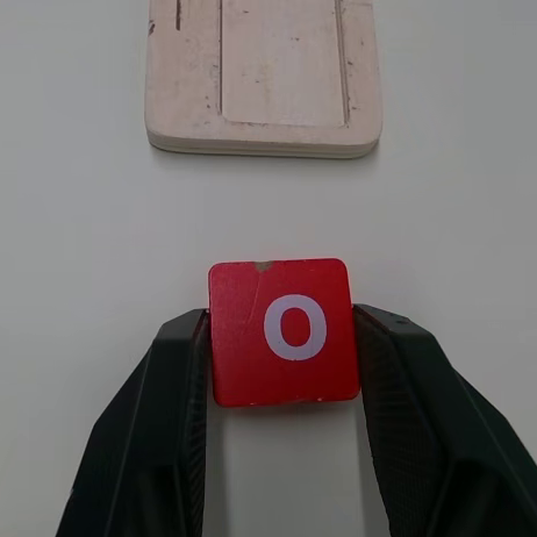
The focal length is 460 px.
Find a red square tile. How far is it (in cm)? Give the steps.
Location: (280, 314)
Edge pixels: (279, 261), (287, 403)
Size in the image = sqrt((287 - 279)^2 + (403 - 261)^2) = 142 px
True size: about 2.8 cm
Depth = focal length * true size / size in the image = 460 * 2.8 / 142 = 9.1 cm
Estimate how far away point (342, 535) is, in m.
0.096
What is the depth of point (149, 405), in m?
0.067
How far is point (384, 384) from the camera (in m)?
0.078
